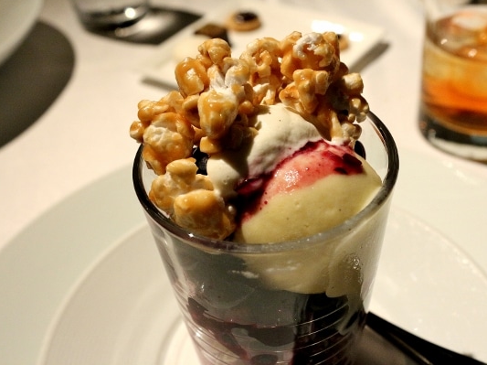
Judging from the image, the glass rim at [282, 244] is about 74 mm long.
The span of the caramel popcorn from edge to edge is 76 mm.
Along the camera's viewing axis, the caramel popcorn is 253 mm out.
